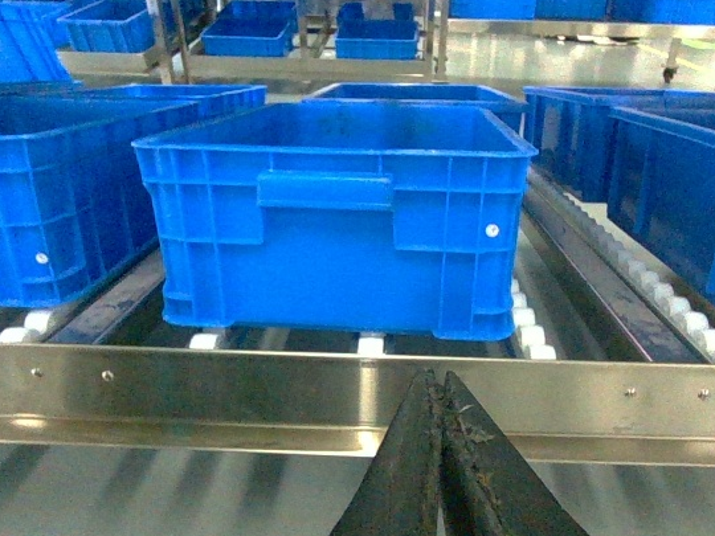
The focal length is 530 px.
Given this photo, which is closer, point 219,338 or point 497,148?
point 219,338

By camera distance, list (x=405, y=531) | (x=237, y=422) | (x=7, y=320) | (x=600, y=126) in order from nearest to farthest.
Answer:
(x=405, y=531)
(x=237, y=422)
(x=7, y=320)
(x=600, y=126)

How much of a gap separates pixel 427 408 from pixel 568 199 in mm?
890

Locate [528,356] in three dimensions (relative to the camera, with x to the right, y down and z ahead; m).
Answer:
(0.148, 0.077, 0.449)

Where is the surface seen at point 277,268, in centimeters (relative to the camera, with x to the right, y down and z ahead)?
(-6.7, 0.0, 44.8)

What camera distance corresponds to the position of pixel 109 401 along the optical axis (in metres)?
0.44

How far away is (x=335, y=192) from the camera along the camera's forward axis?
0.40 metres

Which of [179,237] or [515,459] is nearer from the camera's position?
[515,459]

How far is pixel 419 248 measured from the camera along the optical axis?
16.52 inches

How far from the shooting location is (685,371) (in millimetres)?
394

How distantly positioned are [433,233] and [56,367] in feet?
1.04

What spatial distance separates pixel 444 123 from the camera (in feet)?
2.62

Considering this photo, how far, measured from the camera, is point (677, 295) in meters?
0.60

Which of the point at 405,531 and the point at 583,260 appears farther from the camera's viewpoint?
the point at 583,260

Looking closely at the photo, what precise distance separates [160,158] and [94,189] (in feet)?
0.56

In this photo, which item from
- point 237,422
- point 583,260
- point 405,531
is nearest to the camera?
point 405,531

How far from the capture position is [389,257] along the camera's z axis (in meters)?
0.43

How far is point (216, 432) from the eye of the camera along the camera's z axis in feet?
1.43

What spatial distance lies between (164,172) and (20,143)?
0.14m

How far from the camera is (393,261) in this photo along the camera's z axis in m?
0.43

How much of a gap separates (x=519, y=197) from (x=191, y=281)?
279 millimetres

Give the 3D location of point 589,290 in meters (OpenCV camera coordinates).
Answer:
(0.239, 0.023, 0.532)

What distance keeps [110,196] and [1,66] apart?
0.73 m
